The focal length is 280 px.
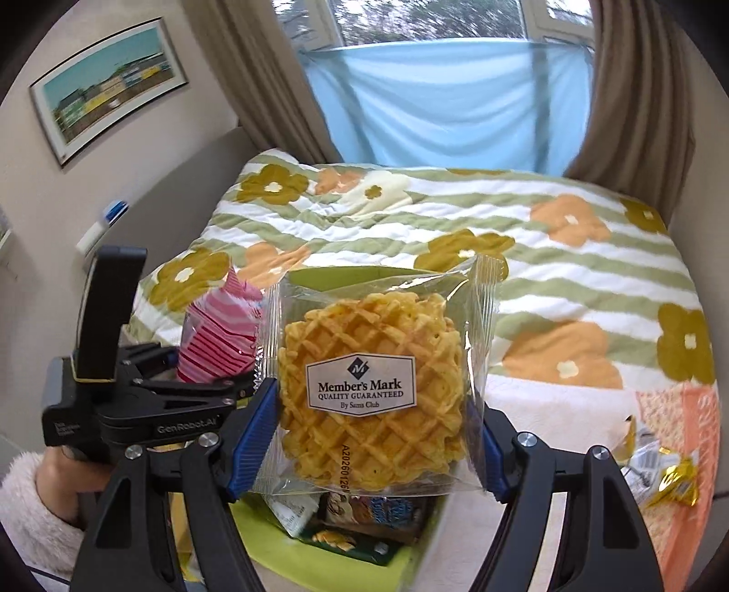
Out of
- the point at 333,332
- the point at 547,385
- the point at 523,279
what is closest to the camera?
the point at 333,332

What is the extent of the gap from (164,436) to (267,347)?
9.7 cm

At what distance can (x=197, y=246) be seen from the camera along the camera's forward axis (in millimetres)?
873

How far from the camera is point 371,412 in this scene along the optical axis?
93mm

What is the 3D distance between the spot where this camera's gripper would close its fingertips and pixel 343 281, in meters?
0.195

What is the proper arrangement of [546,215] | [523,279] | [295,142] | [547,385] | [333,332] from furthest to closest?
[295,142]
[546,215]
[523,279]
[547,385]
[333,332]

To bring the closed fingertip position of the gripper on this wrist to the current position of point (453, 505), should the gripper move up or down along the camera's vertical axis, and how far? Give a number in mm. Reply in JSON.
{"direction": "down", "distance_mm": 171}

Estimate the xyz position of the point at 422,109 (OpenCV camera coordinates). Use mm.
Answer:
(264, -912, 1012)

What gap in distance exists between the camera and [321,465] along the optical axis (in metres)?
0.093

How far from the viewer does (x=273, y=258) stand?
81.6cm

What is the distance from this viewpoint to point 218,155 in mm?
1040

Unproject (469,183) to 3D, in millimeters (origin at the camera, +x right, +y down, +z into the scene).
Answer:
(375, -453, 872)

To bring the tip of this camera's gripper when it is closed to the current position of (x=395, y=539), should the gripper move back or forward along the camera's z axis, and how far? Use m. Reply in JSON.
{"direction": "forward", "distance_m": 0.069}

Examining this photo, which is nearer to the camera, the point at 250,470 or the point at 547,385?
the point at 250,470

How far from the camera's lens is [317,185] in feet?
3.490

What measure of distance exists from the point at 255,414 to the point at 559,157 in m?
1.459

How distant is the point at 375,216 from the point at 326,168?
0.478 m

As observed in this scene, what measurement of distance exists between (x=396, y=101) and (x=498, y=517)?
143.0cm

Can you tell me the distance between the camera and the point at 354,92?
1036mm

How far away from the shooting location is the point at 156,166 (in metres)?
0.822

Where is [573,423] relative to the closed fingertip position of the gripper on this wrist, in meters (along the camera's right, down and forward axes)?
(0.256, 0.102, 0.122)

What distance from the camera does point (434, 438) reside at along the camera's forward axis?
3.47 inches

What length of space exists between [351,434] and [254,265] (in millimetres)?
786

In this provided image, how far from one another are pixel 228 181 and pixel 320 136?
0.498m

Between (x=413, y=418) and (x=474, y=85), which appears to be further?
(x=474, y=85)

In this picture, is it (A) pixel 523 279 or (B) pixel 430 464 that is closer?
(B) pixel 430 464

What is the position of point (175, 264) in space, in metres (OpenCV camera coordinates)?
(-0.663, -0.162, 0.811)
